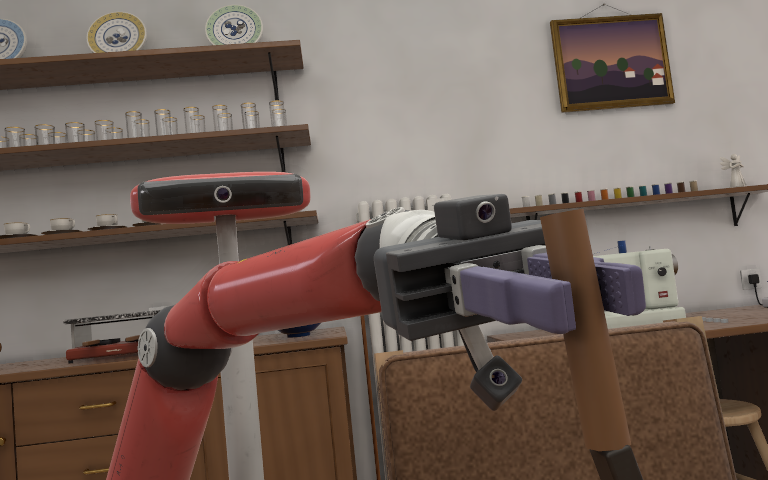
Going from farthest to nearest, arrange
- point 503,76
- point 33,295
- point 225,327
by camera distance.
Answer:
point 503,76 > point 33,295 > point 225,327

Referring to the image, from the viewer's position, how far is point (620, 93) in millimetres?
2519

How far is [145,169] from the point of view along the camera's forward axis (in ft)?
7.698

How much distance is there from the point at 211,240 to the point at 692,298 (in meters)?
1.996

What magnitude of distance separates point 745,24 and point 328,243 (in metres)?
2.857

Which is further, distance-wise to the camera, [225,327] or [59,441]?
[59,441]

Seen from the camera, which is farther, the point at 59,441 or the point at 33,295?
the point at 33,295

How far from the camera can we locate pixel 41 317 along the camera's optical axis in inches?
89.20

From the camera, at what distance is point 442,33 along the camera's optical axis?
98.34 inches

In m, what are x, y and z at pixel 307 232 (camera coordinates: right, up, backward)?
(-0.307, 0.030, -2.378)

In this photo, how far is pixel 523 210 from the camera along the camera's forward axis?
230.6 cm

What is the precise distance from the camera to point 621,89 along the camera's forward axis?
8.272 ft

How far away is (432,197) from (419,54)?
62.8 centimetres

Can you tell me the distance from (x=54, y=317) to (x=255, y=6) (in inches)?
57.65

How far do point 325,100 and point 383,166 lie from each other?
360mm

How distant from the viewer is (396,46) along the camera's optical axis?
97.48 inches

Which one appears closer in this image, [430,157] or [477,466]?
[477,466]

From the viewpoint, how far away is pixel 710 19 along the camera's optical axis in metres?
2.606

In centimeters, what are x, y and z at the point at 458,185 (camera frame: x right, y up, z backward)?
(30.7, 22.5, -244.7)

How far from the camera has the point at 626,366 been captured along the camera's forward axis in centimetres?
73.2

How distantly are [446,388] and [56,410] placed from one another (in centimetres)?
151.0

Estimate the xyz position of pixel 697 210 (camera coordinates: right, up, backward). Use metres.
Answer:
(1.334, 0.125, -2.524)

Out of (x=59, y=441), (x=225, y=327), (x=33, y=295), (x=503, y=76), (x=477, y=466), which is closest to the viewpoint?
(x=225, y=327)
